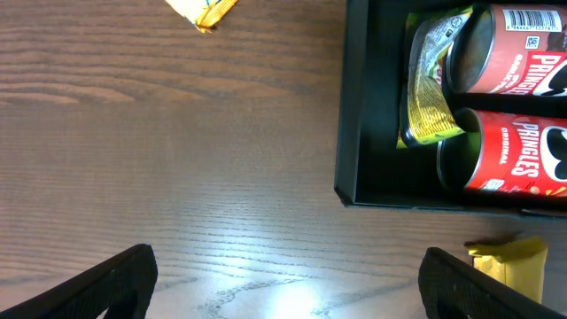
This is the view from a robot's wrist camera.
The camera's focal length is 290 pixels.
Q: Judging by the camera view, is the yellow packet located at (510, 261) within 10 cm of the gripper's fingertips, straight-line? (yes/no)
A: No.
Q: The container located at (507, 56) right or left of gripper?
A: Right.
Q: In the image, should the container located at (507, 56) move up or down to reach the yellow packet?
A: Down.
